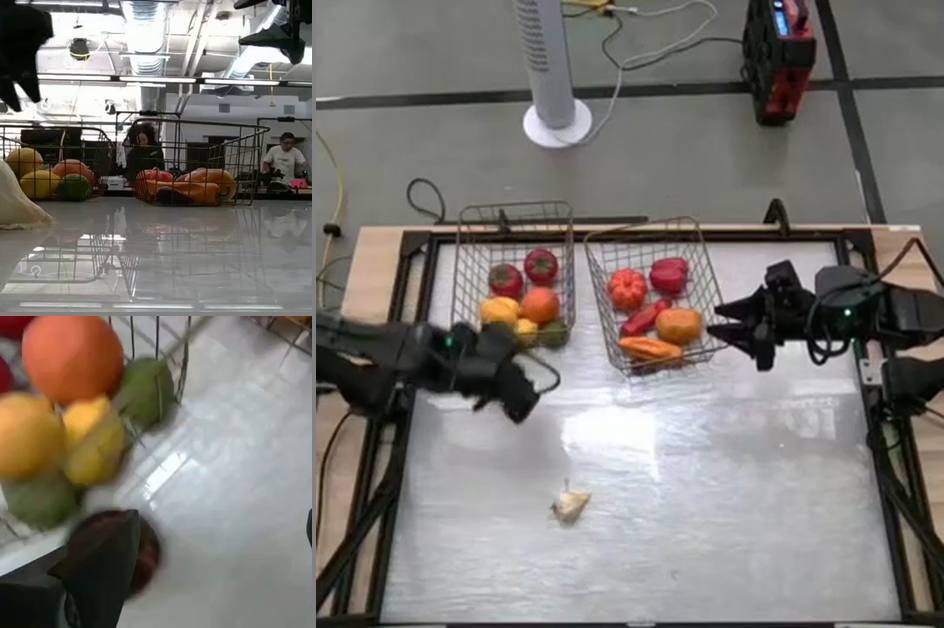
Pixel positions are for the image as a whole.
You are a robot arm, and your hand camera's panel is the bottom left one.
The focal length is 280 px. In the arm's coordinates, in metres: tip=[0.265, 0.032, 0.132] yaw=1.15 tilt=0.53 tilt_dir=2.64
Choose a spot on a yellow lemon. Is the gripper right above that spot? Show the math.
Yellow lemon: at (95, 442)
Where the gripper would land: (203, 525)
Offset right in the image ≈ -0.080 m
Offset up in the image ≈ 0.058 m
Image right, in the arm's axes = (cos(yaw), sin(yaw)) = (cos(1.15), sin(1.15)) = (0.408, 0.913)
Image up, in the arm's axes = (-sin(yaw), cos(yaw)) = (-0.913, 0.408)
Move = offset right × image right + offset up × image up = -0.080 × (0.408, 0.913) + 0.058 × (-0.913, 0.408) = (-0.086, -0.049) m
New position = tip + move = (0.265, 0.032) + (-0.086, -0.049) = (0.179, -0.017) m
Distance to move = √((-0.086)² + (-0.049)²) = 0.099 m
Lined up (within 0.02 m)? 0.099 ≥ 0.02, so no
